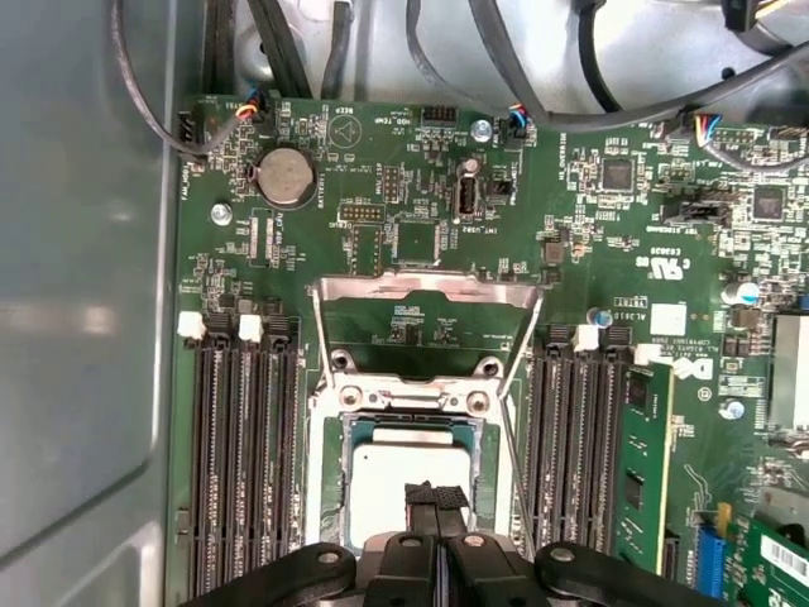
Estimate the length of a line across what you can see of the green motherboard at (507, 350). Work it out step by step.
Actual size ≈ 22.5 cm
Edges: (176, 350), (774, 350)
Size in pixels = 774 − 176 = 598 px
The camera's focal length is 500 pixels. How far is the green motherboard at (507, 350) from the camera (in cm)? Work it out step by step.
Distance from the camera = focal length × actual size ÷ size in pixels = 500 × 22.5 ÷ 598 = 18.8 cm
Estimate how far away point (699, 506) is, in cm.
19.0
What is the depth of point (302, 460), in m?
0.186
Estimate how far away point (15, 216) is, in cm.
11.1
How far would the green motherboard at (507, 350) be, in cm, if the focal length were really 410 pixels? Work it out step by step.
Distance from the camera = focal length × actual size ÷ size in pixels = 410 × 22.5 ÷ 598 = 15.4 cm
